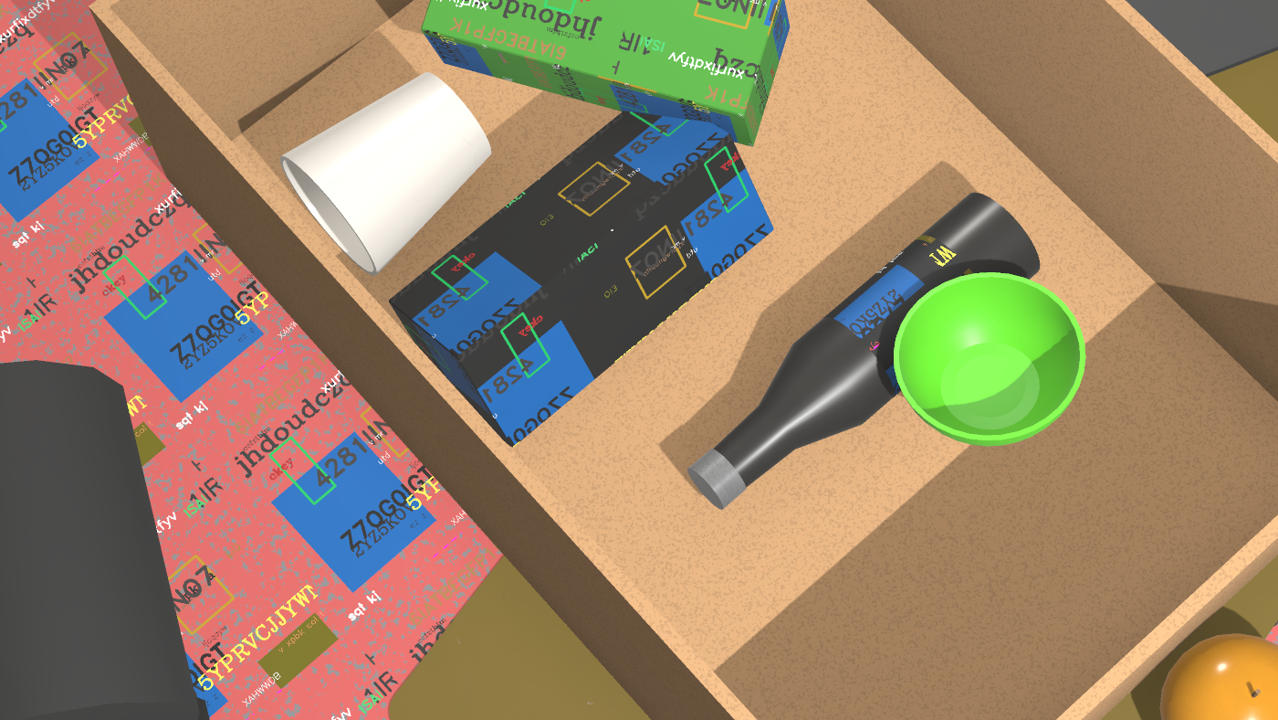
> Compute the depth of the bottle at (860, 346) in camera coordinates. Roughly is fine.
1.4 m.
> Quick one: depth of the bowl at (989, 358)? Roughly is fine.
1.4 m.
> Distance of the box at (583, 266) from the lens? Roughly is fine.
1.4 m.
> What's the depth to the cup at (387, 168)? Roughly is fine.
1.4 m.
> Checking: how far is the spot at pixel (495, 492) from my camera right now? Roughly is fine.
1.3 m.
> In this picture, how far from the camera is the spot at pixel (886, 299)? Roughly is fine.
1.4 m.
